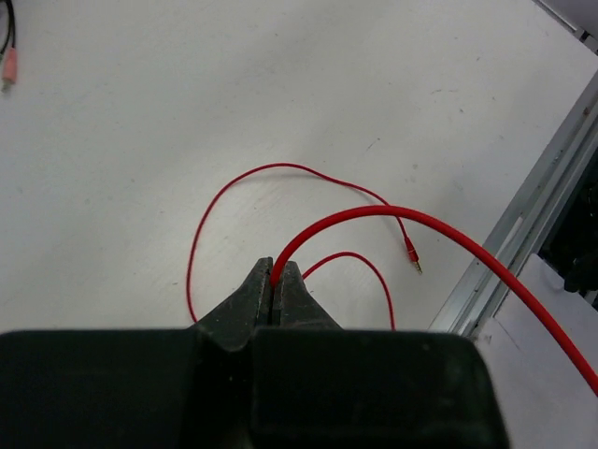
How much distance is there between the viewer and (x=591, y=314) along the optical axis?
1.261ft

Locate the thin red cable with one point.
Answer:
(355, 211)

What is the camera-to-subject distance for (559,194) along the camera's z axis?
0.423 metres

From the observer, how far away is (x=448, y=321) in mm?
353

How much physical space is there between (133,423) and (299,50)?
0.421 meters

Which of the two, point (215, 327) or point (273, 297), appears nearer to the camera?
point (215, 327)

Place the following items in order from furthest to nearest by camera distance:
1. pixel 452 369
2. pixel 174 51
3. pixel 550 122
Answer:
pixel 550 122 → pixel 174 51 → pixel 452 369

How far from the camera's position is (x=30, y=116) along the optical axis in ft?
1.050

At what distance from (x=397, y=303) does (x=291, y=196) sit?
0.142 m

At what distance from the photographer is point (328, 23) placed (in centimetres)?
41.4

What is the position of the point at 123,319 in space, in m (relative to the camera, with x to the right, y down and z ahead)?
(-0.136, 0.074, 0.294)

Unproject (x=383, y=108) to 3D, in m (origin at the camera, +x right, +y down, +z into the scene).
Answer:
(0.100, -0.131, 0.399)

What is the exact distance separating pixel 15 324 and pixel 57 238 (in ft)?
0.234

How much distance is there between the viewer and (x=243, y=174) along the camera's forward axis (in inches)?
13.65

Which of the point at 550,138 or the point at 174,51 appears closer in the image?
the point at 174,51

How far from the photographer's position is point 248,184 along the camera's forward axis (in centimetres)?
34.5

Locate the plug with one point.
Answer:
(412, 254)

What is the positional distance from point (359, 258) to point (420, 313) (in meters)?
0.079

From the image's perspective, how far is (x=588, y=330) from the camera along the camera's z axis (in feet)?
1.243
